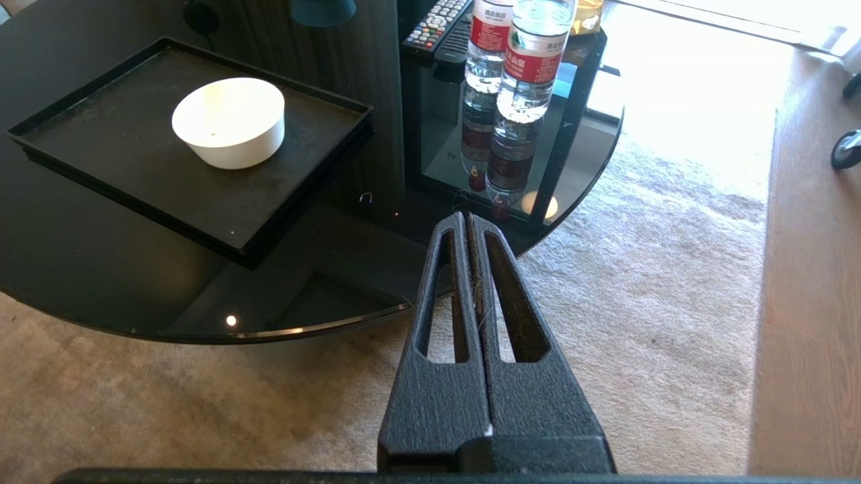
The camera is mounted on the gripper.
Please determine how far apart the black rectangular tray located at x=99, y=136 and the white bowl located at x=229, y=116 are. Use millimeters. A rough figure will do. Say it as you would aloud. one hundred fifty-seven millimetres
To grasp the white bowl located at x=229, y=116, what opening width is needed (millimeters)? A rough figure will do. Say it as you would aloud. one hundred fifteen millimetres
